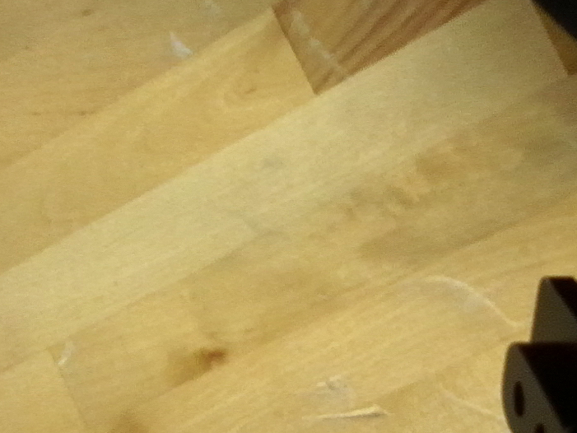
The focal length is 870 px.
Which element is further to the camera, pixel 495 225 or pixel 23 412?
pixel 23 412

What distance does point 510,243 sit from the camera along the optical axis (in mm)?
235

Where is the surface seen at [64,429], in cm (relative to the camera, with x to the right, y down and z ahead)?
(-7.0, 6.6, 26.3)

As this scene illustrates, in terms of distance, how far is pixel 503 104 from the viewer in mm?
234

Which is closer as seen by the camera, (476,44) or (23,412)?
(476,44)

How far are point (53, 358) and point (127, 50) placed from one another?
0.096 metres

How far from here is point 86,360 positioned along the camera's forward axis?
260 mm

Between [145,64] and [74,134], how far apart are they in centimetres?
3.0

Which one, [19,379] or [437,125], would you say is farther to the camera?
[19,379]

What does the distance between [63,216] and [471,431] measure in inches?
5.31

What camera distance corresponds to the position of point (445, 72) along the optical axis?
0.237m

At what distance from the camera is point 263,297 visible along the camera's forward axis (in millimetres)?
249

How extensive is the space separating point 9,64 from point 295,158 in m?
0.093

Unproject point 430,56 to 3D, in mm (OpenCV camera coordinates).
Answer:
(38, -43, 238)

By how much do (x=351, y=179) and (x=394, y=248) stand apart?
23mm

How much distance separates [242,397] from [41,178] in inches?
3.54

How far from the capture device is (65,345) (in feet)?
0.858

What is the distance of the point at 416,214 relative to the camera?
0.785 ft

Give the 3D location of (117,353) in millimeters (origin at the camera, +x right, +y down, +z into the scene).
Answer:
(-52, 42, 258)

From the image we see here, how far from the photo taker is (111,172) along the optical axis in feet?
0.842

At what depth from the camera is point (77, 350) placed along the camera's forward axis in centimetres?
26.1
